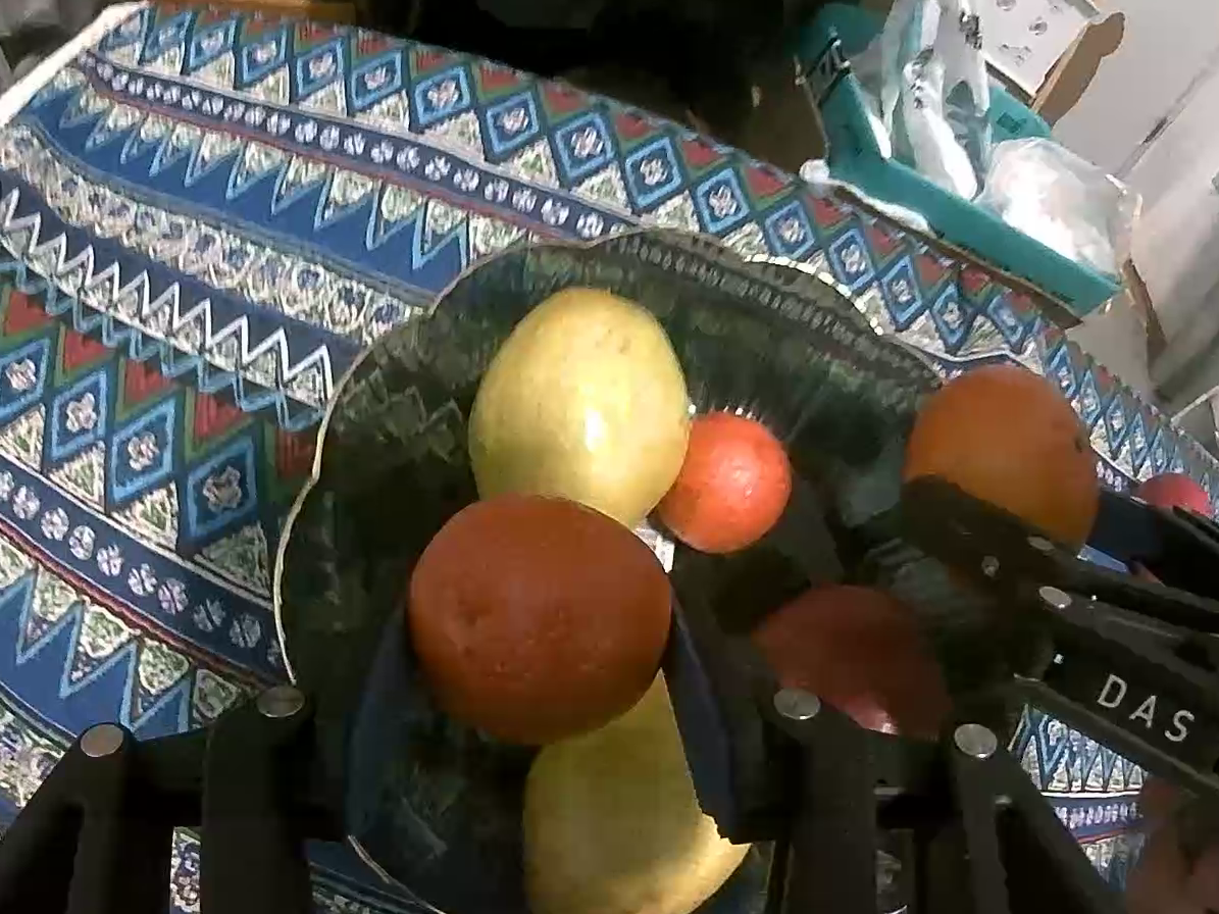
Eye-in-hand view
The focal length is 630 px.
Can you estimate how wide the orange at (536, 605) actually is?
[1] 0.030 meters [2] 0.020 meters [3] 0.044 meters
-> 3
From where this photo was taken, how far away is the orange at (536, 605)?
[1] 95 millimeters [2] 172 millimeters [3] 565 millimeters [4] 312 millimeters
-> 1
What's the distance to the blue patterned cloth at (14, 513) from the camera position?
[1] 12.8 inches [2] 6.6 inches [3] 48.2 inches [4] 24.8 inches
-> 2
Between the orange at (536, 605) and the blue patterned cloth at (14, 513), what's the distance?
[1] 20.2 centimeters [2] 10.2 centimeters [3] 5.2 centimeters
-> 1
